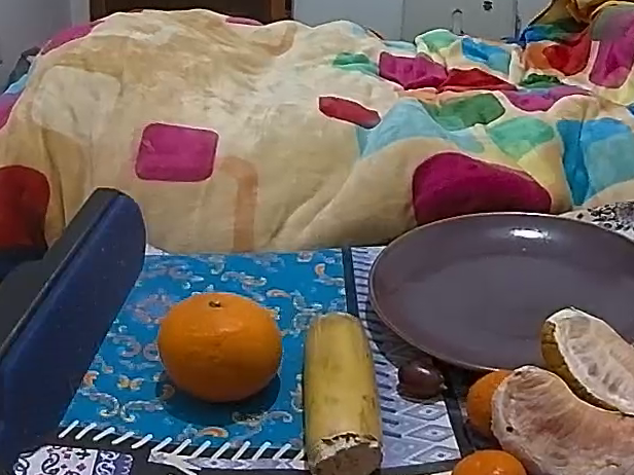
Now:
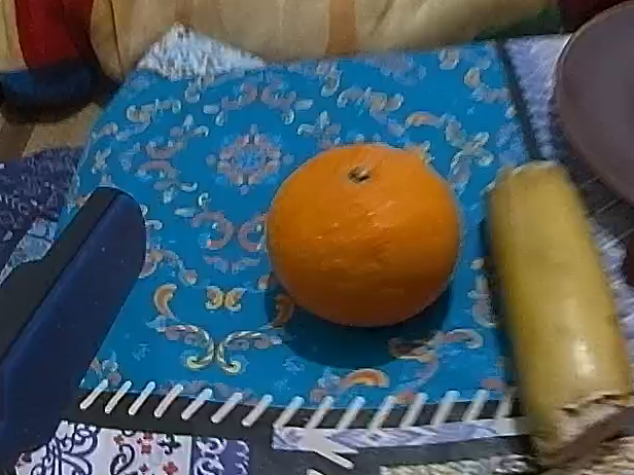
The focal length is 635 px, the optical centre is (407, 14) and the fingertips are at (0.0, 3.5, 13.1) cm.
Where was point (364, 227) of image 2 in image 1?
[212, 330]
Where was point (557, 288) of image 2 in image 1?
[331, 378]
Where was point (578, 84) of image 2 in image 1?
[384, 269]
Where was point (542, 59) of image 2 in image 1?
[373, 257]
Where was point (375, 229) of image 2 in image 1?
[219, 331]
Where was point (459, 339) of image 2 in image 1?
[278, 416]
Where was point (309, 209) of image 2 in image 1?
[180, 319]
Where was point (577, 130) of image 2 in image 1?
[378, 298]
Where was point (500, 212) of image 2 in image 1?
[310, 339]
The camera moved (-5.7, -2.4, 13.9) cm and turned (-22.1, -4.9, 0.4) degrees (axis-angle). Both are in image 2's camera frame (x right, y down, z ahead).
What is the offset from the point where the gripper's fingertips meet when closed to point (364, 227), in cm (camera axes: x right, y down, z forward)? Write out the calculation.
Same point in image 1: (212, 330)
Lens distortion: too large to triangulate
Depth ≈ 18.5 cm
Right of the camera ≈ -1.3 cm
Down from the camera ≈ 6.5 cm
From the fingertips = (right, down, depth) - fingertips = (-1.3, 6.5, 18.5) - (0.0, 3.5, 13.1) = (-1.3, 3.0, 5.4) cm
If I closed now, would that point be between the fingertips? no
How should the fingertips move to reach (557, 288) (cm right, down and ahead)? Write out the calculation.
Same point in image 1: (331, 378)
Lens distortion: too large to triangulate
Depth ≈ 18.2 cm
Right of the camera ≈ 4.7 cm
Down from the camera ≈ 8.6 cm
From the fingertips = (right, down, depth) - fingertips = (4.7, 8.6, 18.2) - (0.0, 3.5, 13.1) = (4.7, 5.1, 5.1) cm
If I closed now, would that point be between the fingertips? no
